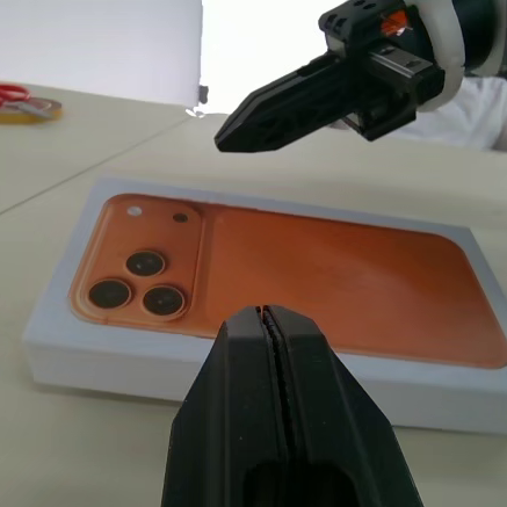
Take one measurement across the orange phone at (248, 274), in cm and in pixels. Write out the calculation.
Physical size: about 16.3 cm
Edges: (84, 254), (489, 305)
Size in pixels = sqrt((489 - 84)^2 + (305 - 254)^2) = 408 px
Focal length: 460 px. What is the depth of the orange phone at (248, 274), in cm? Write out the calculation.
Depth = focal length * physical size / size in pixels = 460 * 16.3 / 408 = 18.4 cm
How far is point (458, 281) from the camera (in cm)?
19.3
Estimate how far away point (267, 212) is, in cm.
20.7
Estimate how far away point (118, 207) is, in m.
0.205
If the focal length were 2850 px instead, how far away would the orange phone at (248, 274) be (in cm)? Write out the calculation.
Depth = focal length * physical size / size in pixels = 2850 * 16.3 / 408 = 113.9 cm
